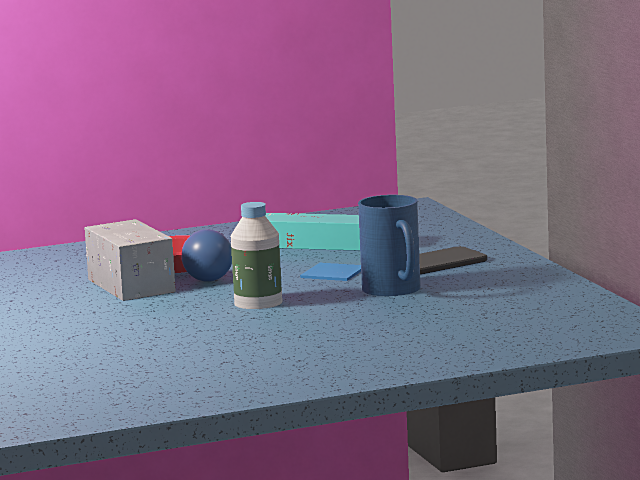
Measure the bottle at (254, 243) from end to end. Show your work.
Real span ≈ 13.0 cm
Opposite edges: (253, 202), (258, 308)
Apparent span = √((258 - 253)² + (308 - 202)²) = 106 px
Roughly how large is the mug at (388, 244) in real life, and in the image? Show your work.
Real span ≈ 13.2 cm
Opposite edges: (387, 195), (391, 295)
Apparent span = √((391 - 387)² + (295 - 195)²) = 100 px
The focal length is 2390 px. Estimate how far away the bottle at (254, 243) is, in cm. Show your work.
Distance = focal length × real span / apparent span = 2390 × 13.0 / 106 = 293.1 cm
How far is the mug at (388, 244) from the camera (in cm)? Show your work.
Distance = focal length × real span / apparent span = 2390 × 13.2 / 100 = 315.5 cm
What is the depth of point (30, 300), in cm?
301.7
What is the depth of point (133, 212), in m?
3.484
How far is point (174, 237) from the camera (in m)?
3.204
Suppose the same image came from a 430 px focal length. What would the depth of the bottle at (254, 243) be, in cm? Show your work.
Distance = focal length × real span / apparent span = 430 × 13.0 / 106 = 52.7 cm
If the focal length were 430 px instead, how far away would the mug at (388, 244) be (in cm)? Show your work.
Distance = focal length × real span / apparent span = 430 × 13.2 / 100 = 56.8 cm
